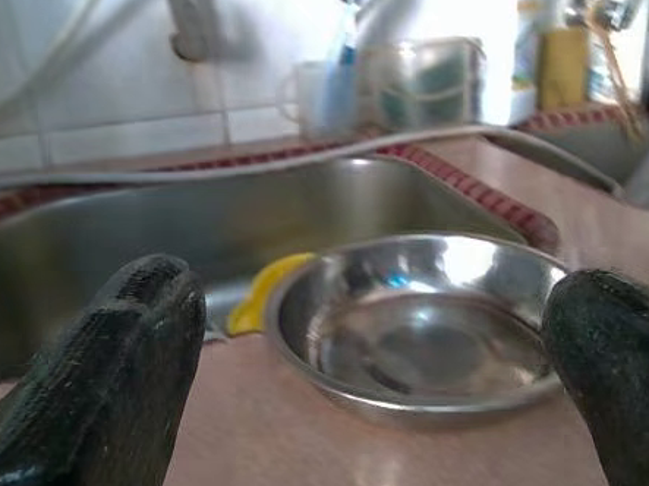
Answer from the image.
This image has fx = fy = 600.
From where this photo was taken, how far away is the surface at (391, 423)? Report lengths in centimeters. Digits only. 22.0
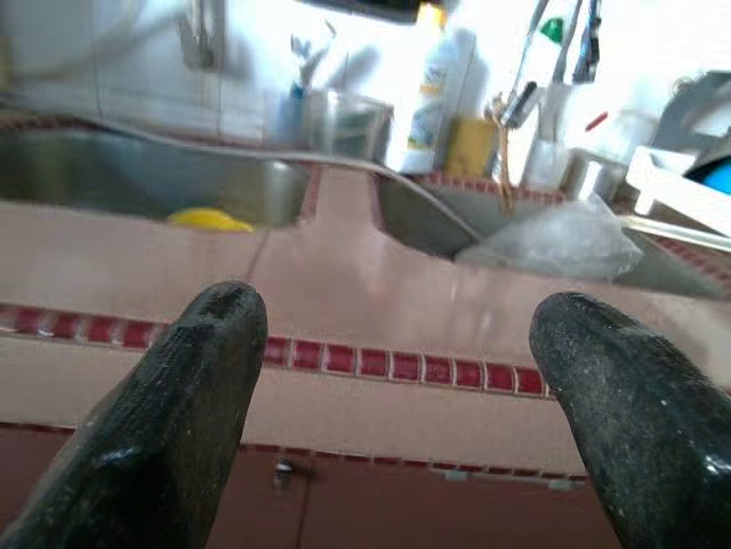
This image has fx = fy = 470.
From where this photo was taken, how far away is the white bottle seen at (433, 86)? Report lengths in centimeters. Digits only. 65.9
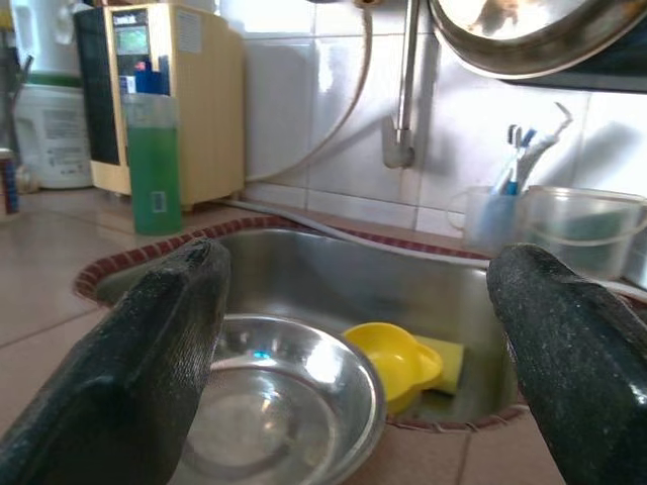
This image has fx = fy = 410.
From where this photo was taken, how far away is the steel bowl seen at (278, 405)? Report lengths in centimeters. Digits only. 22.8
